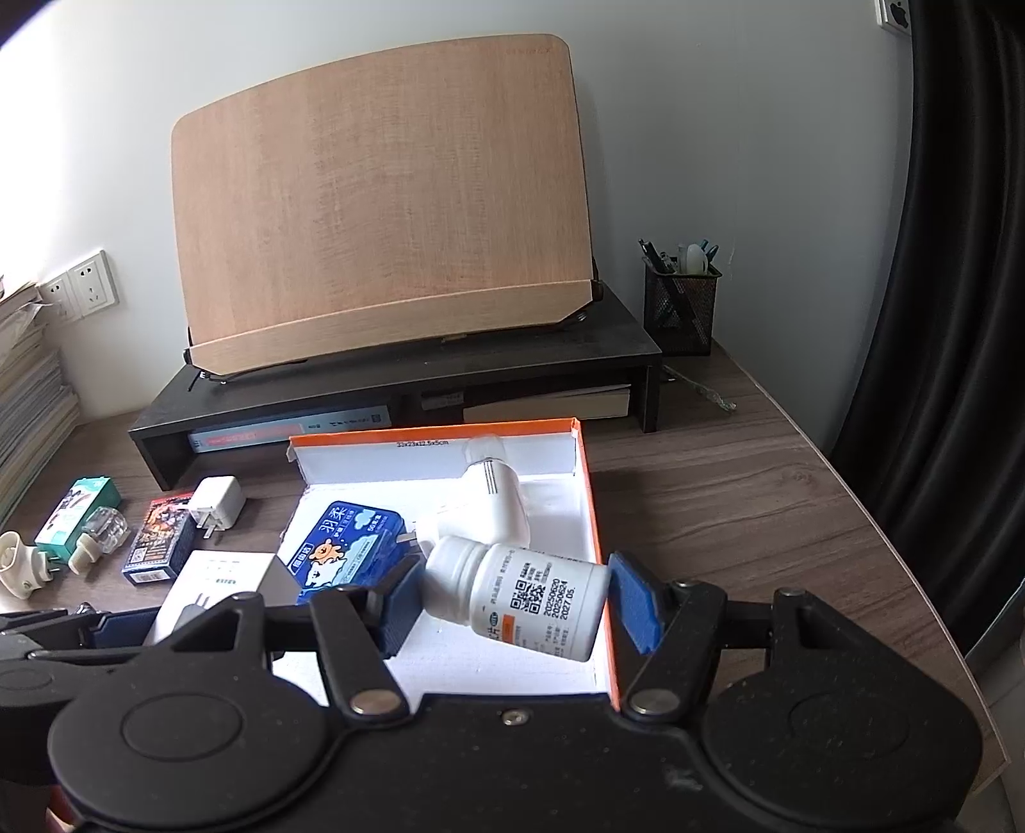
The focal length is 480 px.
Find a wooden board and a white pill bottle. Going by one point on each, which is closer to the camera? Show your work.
Wooden board: pixel (396, 195), depth ≈ 35.7 cm
White pill bottle: pixel (521, 597), depth ≈ 12.3 cm
Compare the depths: 12.3 < 35.7
Closer: white pill bottle
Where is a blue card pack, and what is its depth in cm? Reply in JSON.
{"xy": [350, 548], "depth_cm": 27.8}
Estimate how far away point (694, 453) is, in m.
0.379
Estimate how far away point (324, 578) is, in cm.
26.0
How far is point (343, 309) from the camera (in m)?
0.391
